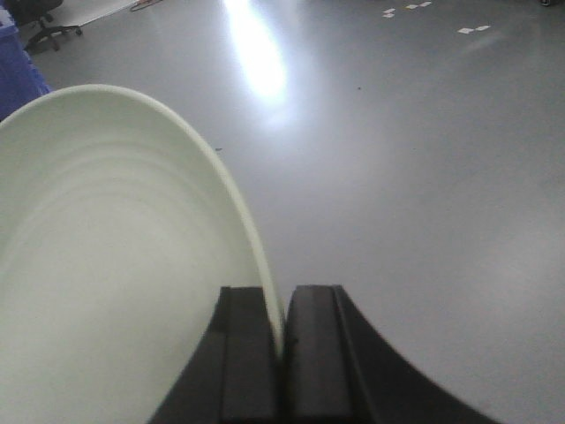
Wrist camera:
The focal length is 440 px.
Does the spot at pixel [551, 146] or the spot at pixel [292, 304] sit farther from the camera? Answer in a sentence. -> Between the spot at pixel [292, 304] and the spot at pixel [551, 146], the one that lies farther from the camera is the spot at pixel [551, 146].
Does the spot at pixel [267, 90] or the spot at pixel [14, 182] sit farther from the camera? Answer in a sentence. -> Between the spot at pixel [14, 182] and the spot at pixel [267, 90], the one that lies farther from the camera is the spot at pixel [267, 90].
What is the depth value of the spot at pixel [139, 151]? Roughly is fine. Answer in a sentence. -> The spot at pixel [139, 151] has a depth from the camera of 167 mm.
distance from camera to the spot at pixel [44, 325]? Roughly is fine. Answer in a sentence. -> Relative to the camera, the spot at pixel [44, 325] sits at a depth of 183 mm.
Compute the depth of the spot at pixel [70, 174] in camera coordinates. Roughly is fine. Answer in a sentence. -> The distance between the camera and the spot at pixel [70, 174] comes out to 185 mm.
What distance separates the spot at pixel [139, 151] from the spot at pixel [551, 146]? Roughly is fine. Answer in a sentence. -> From the spot at pixel [139, 151] to the spot at pixel [551, 146] it is 1607 mm.
